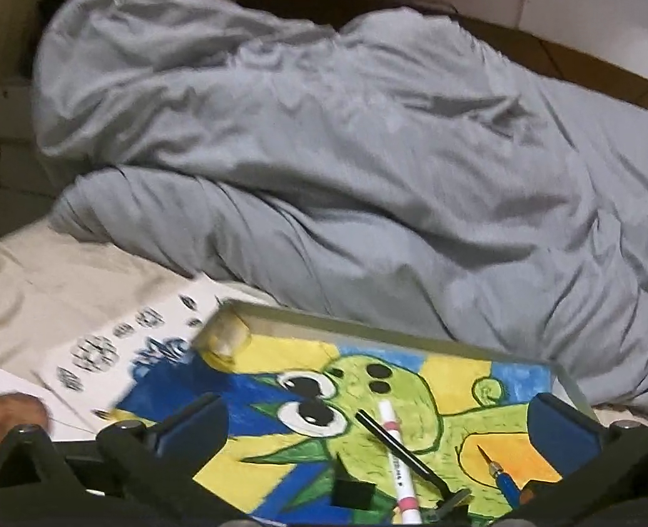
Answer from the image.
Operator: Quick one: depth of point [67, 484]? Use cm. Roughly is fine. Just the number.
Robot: 7
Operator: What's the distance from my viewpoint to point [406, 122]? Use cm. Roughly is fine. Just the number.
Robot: 55
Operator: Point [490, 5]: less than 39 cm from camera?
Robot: No
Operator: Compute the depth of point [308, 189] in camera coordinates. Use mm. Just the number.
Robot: 549
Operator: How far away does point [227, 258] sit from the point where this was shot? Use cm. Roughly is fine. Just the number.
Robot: 56
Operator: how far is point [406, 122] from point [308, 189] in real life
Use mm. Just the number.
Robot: 144
